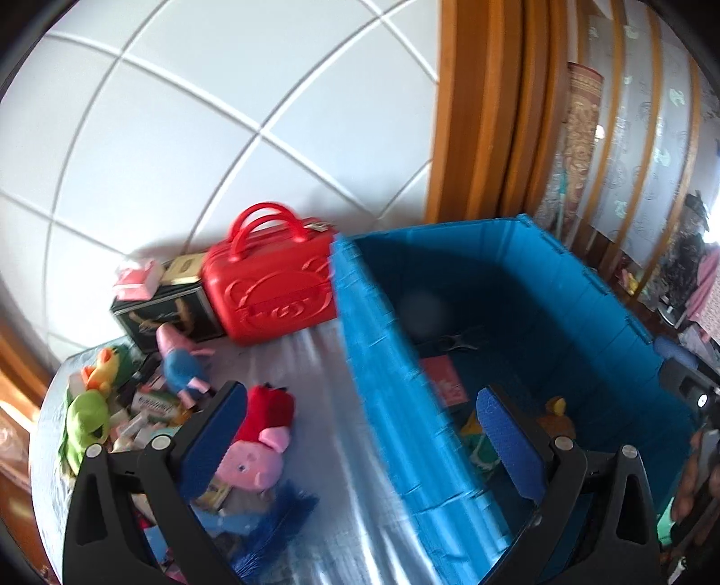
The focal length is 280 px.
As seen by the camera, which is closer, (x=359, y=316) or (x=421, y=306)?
(x=359, y=316)

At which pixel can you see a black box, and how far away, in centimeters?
(162, 315), 53.2 centimeters

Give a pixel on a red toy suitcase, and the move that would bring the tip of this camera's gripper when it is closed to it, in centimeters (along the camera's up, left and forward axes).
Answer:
[275,293], offset (6.2, 17.3, 41.6)

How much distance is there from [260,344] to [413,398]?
49.1cm

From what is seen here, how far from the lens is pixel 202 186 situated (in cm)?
52.2

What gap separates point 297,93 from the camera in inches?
18.60

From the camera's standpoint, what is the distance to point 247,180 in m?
0.568

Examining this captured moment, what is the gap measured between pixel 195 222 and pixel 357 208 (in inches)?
17.25

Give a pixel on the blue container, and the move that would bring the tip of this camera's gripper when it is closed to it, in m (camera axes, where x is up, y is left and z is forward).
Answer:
[387,378], offset (-0.039, -0.028, 0.146)

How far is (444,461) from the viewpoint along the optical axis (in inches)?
7.40

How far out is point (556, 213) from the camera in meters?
0.884

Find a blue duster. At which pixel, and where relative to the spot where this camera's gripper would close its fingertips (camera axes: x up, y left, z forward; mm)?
[270,522], offset (-308, 142, 193)

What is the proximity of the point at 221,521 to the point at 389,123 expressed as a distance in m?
0.932

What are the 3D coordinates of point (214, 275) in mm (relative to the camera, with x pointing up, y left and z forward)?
(60, 279, 479)

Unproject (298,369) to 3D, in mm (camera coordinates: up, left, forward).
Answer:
(-138, 135, 589)

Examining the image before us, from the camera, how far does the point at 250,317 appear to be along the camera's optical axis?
0.557 metres

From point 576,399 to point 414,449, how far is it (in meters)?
0.406

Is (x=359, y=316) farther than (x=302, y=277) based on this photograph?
No

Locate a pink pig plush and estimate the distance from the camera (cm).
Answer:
(252,464), 37.0 cm

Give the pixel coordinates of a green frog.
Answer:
(86,423)

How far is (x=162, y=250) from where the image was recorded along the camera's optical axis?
1.864ft

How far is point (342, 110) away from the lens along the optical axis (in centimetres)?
54.0

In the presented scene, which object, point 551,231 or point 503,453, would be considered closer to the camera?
point 503,453
